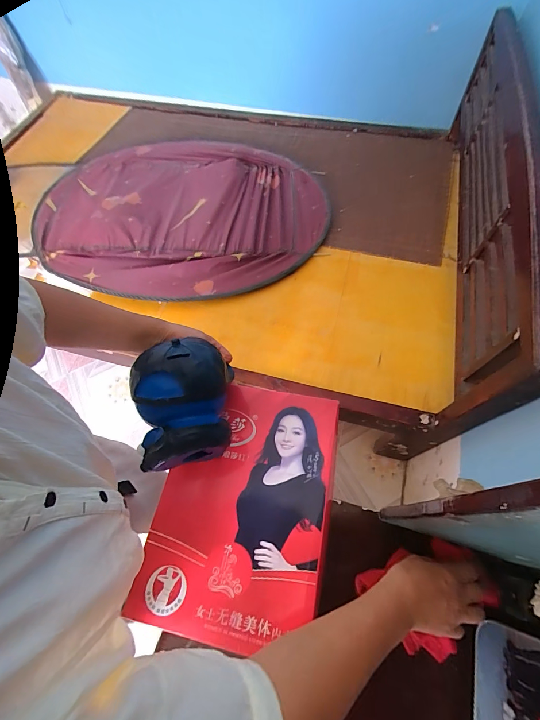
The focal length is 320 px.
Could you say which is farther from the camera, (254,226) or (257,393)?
(254,226)

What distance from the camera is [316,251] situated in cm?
128.4

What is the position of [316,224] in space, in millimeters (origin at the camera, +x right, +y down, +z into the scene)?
(194, -569, 1358)

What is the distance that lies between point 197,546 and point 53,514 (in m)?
0.24

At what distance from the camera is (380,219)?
4.390ft

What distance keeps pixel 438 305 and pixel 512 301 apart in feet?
1.47

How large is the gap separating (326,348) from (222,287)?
1.487ft

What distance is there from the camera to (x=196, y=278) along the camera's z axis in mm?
1225

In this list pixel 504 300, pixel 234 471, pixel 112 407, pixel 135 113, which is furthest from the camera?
pixel 135 113

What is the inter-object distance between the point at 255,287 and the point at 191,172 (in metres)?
0.70

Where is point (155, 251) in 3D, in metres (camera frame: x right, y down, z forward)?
(-0.431, -0.409, 1.219)

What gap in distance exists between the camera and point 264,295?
119.7cm

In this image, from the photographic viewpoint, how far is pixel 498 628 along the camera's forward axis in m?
0.41

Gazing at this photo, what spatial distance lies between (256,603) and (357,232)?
131.6 cm

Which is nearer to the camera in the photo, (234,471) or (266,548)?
(266,548)

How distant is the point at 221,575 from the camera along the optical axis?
0.43 meters

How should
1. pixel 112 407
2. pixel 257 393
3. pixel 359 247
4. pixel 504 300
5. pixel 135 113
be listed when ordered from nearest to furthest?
pixel 257 393, pixel 504 300, pixel 359 247, pixel 112 407, pixel 135 113

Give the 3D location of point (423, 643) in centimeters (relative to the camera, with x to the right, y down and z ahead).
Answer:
(20.5, 38.0, 43.2)

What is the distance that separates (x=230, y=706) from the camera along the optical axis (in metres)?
0.25

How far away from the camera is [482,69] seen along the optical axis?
123.8cm

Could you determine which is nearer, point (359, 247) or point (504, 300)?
point (504, 300)

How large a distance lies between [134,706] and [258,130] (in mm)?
2160

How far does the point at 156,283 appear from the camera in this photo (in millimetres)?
1226
